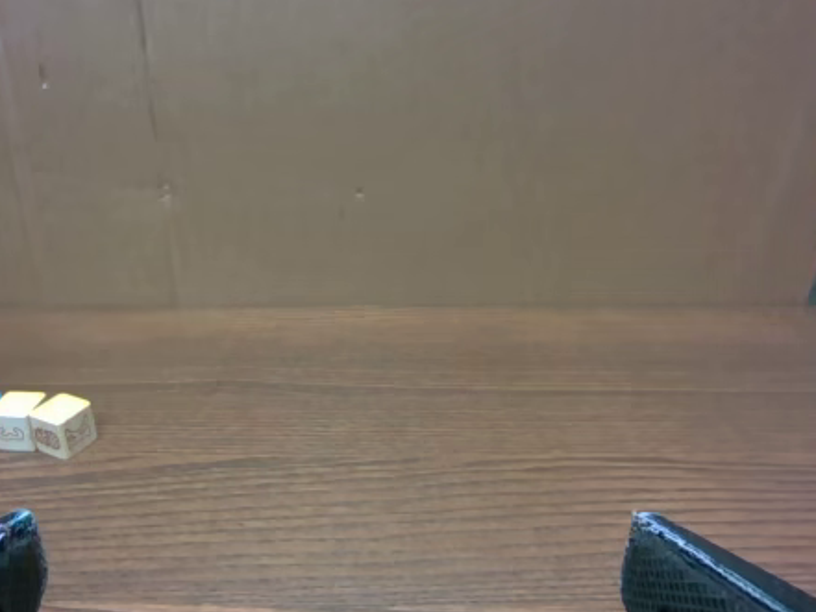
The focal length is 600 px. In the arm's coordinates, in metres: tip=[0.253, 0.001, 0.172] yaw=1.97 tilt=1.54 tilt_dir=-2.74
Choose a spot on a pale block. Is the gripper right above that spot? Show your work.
Pale block: at (61, 420)
Going straight down, the gripper lands: below the picture
Offset right in the picture ≈ -0.181 m
Offset up in the picture ≈ 0.257 m
Picture right, in the arm's axes = (cos(yaw), sin(yaw)) = (cos(1.97), sin(1.97)) = (-0.389, 0.921)
Picture up, in the arm's axes = (-sin(yaw), cos(yaw)) = (-0.921, -0.389)
Move = offset right × picture right + offset up × picture up = -0.181 × (-0.389, 0.921) + 0.257 × (-0.921, -0.389) = (-0.166, -0.267) m
Target = tip + move = (0.253, 0.001) + (-0.166, -0.267) = (0.087, -0.266) m
Length of the move = √((-0.166)² + (-0.267)²) = 0.314 m
Lined up (within 0.02 m)? 0.314 ≥ 0.02, so no
